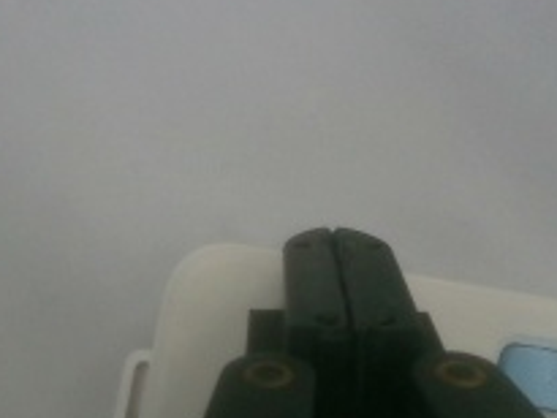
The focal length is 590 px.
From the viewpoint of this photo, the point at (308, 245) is 0.101 meters away.
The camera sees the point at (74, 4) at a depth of 0.154 meters.
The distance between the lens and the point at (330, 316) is 0.080 meters.
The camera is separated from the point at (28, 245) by 0.142 meters.
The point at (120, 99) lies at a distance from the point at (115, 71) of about 0.007 meters.
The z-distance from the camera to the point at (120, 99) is 0.150 meters.
